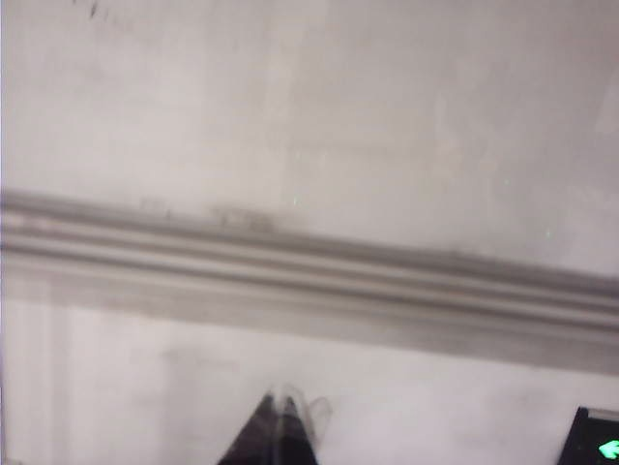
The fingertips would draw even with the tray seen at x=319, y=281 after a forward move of 28.8 centimetres.
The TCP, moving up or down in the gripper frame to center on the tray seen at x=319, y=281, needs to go 17.0 centimetres down.
